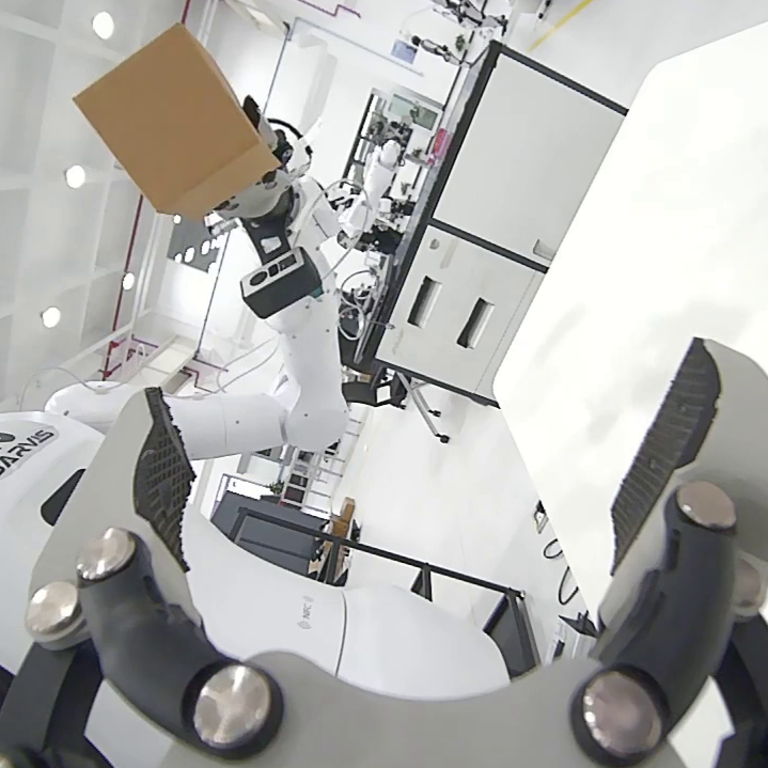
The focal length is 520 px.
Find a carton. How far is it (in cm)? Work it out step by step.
Pixel: (175, 121)
Endpoints: (123, 168), (232, 90)
Span in pixels = √((232 - 123)² + (168 - 90)²) = 134 px
Actual span ≈ 8.0 cm
Depth = focal length × actual span / span in pixels = 520 × 8.0 / 134 = 31.0 cm
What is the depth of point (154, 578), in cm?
7.6
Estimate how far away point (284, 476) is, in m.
5.57
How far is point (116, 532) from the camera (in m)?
0.08
